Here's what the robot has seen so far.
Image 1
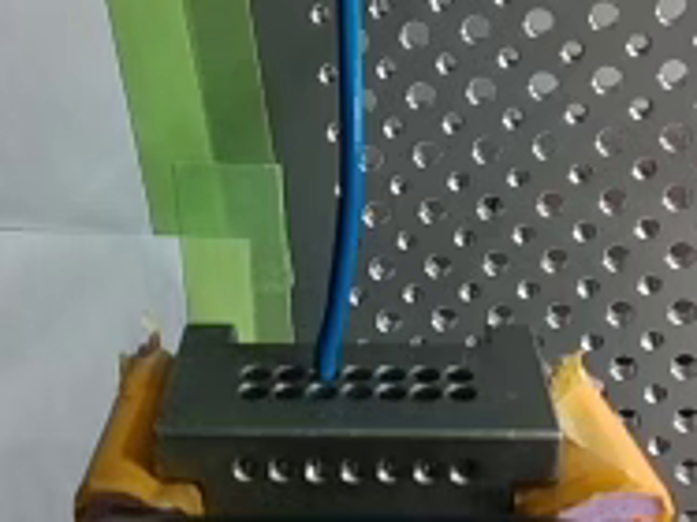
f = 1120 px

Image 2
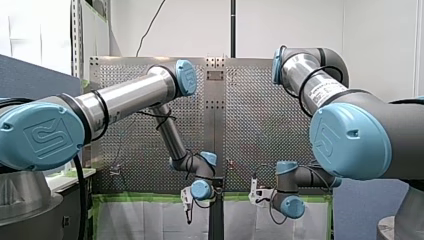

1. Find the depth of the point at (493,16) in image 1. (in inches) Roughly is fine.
14 inches
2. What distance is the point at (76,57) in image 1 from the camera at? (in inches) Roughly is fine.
15 inches
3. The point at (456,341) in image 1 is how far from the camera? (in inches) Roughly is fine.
16 inches
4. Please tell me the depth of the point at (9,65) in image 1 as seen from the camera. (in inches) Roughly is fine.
16 inches
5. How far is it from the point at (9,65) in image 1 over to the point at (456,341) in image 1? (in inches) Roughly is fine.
7 inches
